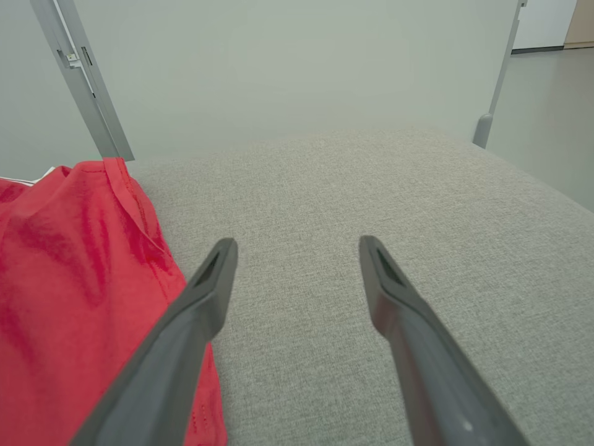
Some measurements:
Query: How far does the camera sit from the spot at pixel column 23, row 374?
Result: 6.7 inches
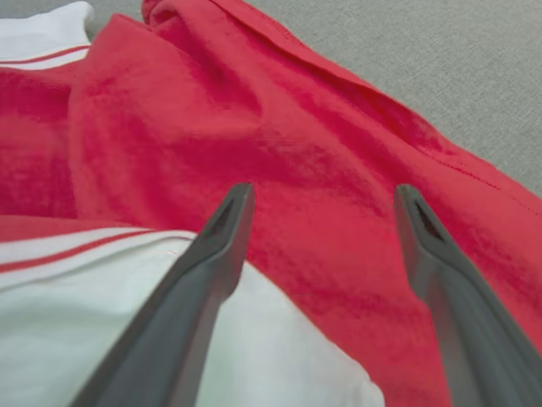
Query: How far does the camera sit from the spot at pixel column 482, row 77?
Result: 9.5 inches
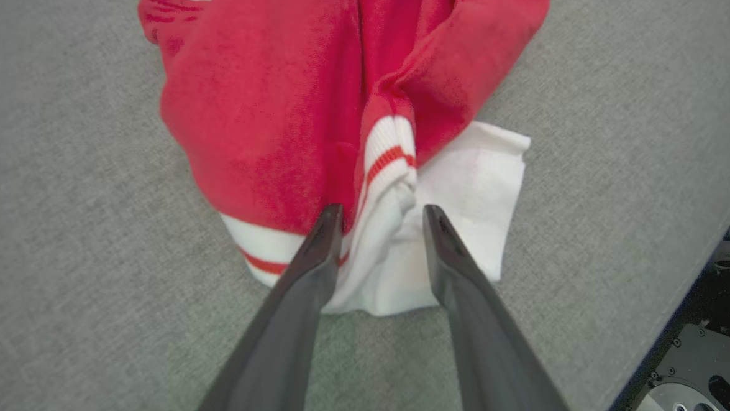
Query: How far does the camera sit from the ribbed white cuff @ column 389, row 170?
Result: 3.2 inches
